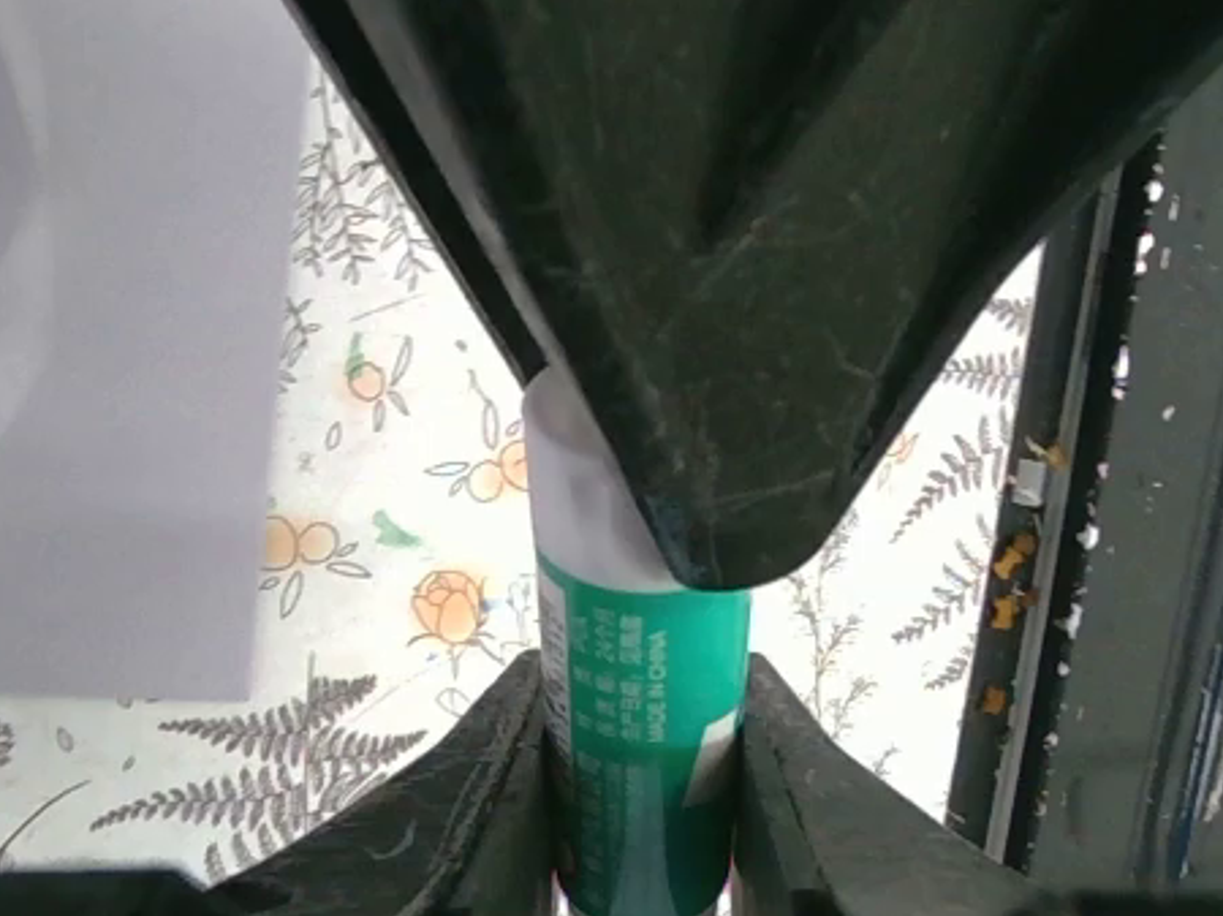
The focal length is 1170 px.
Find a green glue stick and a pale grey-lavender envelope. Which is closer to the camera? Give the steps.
Green glue stick: at (637, 634), depth ≈ 9.7 cm
Pale grey-lavender envelope: at (44, 572), depth ≈ 25.3 cm
Compare the depths: 9.7 < 25.3
Answer: green glue stick
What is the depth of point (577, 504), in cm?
9.0
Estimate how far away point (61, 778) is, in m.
0.264
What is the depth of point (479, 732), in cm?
11.2
